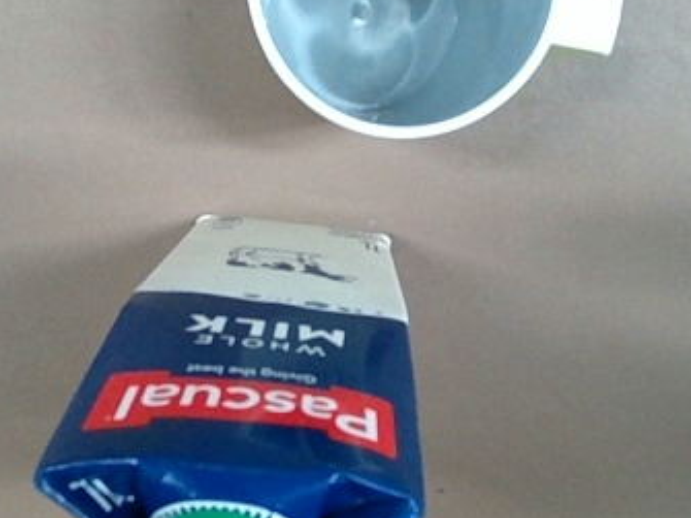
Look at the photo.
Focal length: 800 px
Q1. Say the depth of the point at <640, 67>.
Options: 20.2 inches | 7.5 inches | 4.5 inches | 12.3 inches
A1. 12.3 inches

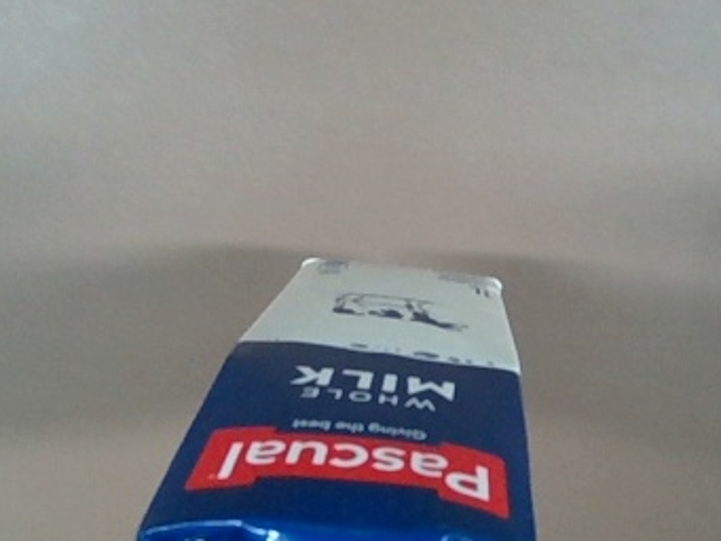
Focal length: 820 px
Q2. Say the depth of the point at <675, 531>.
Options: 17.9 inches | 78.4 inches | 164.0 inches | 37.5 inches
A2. 17.9 inches

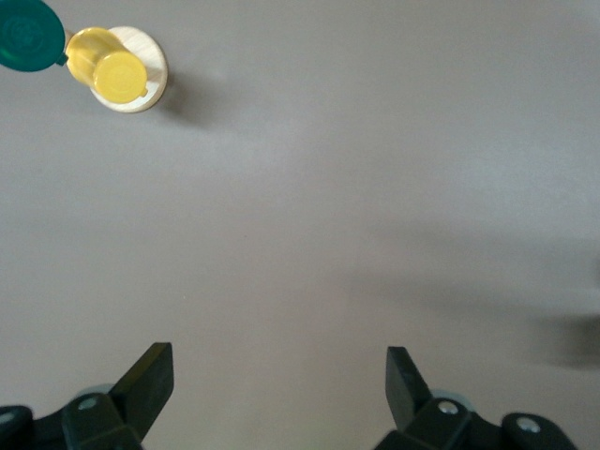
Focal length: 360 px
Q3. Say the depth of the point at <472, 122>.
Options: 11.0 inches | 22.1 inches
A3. 22.1 inches

